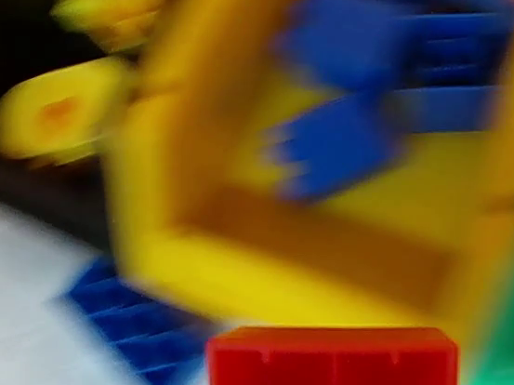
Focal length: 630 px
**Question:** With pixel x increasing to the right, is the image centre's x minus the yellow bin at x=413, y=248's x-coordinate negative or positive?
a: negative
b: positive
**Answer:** a: negative

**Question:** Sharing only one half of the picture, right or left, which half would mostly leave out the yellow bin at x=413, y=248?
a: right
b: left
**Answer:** b: left

